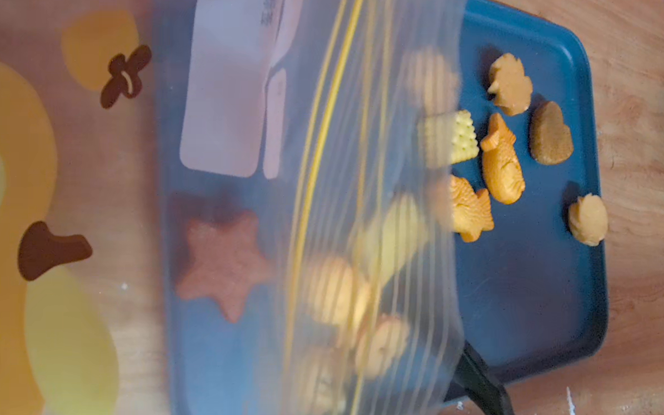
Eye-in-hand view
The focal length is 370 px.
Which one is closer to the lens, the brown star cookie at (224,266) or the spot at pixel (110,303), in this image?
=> The spot at pixel (110,303).
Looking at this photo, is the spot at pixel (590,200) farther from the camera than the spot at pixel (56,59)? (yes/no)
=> Yes.
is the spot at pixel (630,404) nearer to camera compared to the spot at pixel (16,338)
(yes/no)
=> No.
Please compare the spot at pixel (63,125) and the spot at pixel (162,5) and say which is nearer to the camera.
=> The spot at pixel (63,125).
